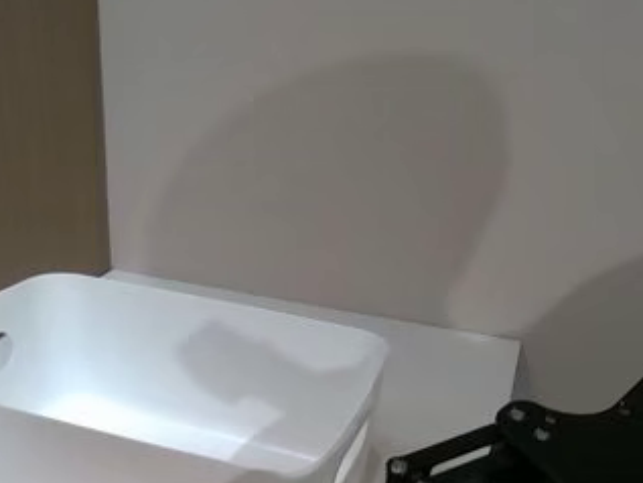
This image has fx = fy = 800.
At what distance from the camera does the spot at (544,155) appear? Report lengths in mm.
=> Close to 768 mm.
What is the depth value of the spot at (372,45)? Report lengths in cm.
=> Around 78.9 cm.
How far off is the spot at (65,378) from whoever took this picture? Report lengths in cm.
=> Around 65.6 cm.
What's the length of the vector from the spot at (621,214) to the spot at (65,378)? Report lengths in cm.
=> I'd say 52.7 cm.
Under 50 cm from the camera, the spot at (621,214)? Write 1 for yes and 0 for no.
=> 0
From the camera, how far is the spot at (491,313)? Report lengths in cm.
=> Approximately 82.7 cm.
